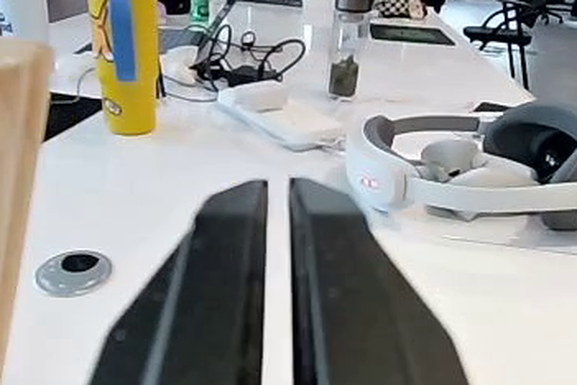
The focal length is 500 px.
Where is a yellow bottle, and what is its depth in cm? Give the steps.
Location: (122, 5)
Endpoints: (94, 53), (158, 48)
Apparent size = √((158 − 94)² + (53 − 48)²) = 64 px
Actual size ≈ 8.0 cm
Distance = focal length × actual size ÷ apparent size = 500 × 8.0 ÷ 64 = 62.5 cm
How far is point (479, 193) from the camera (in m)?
0.461
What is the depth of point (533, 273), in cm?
44.2
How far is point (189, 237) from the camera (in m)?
0.077
